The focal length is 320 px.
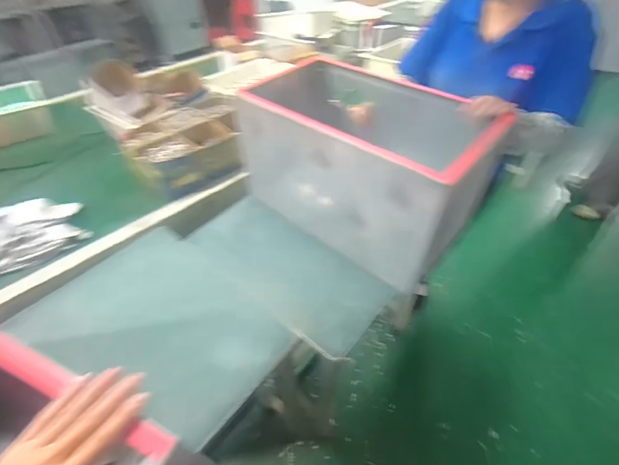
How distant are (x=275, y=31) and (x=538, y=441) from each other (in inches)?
82.78

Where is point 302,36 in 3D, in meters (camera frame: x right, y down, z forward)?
(-0.033, -1.007, 1.649)

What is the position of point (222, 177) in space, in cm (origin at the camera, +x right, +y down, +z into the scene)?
(-26.0, -16.3, 96.3)

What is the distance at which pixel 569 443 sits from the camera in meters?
1.105

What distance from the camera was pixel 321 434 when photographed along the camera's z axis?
1173 mm

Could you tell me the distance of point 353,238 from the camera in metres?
0.733

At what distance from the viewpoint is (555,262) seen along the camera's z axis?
1756 millimetres

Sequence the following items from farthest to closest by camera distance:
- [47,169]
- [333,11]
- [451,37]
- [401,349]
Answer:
[333,11]
[401,349]
[47,169]
[451,37]

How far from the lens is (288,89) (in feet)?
3.012

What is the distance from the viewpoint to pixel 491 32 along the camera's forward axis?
0.757m

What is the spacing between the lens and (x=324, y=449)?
1162mm

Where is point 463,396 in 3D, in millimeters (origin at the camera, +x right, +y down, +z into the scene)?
(587, 624, 1228)

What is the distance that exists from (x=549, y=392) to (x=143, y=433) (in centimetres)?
146.5

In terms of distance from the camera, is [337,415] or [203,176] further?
[337,415]

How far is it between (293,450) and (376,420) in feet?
1.087

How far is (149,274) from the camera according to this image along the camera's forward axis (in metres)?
0.766

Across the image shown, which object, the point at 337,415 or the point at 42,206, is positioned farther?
the point at 337,415

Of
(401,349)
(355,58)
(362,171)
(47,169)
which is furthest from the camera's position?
(355,58)

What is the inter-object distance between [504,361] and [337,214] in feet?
3.646

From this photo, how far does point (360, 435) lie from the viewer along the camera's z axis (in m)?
1.196

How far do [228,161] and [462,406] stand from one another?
1.217m

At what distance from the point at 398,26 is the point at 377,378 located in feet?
5.738

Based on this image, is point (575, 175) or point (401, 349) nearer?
point (401, 349)
